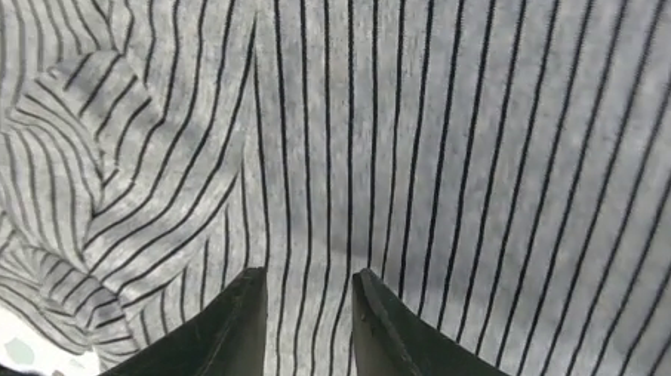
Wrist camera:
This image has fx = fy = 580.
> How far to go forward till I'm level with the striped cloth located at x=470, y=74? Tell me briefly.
Close to 24 mm.
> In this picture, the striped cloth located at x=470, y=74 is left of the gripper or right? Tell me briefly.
Easy: right.
